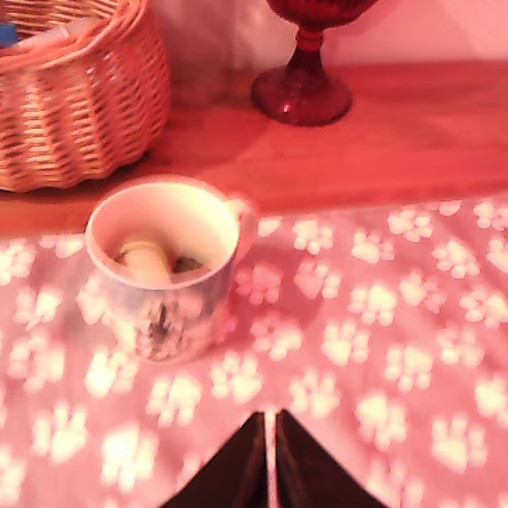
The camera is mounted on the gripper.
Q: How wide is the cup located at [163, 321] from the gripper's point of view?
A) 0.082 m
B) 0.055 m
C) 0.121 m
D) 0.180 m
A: A
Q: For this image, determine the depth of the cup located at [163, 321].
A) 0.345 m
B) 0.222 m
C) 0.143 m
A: A
